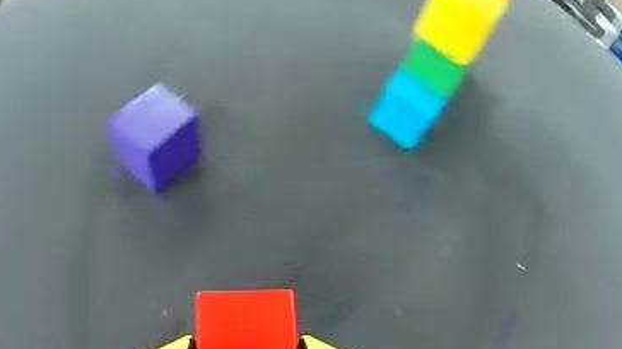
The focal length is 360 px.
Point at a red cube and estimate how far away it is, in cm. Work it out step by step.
Position in the image: (246, 329)
Edge pixels: (195, 341), (298, 341)
Size in the image = 298 - 195 = 103 px
Physical size ≈ 3.0 cm
Depth = focal length · physical size / size in the image = 360 · 3.0 / 103 = 10.5 cm
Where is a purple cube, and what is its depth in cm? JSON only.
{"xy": [152, 132], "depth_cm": 14.3}
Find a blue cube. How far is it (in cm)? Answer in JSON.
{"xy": [407, 110], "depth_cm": 17.7}
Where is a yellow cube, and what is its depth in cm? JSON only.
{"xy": [463, 7], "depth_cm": 12.3}
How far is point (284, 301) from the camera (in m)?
0.105
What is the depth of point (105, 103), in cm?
18.8
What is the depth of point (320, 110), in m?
0.197
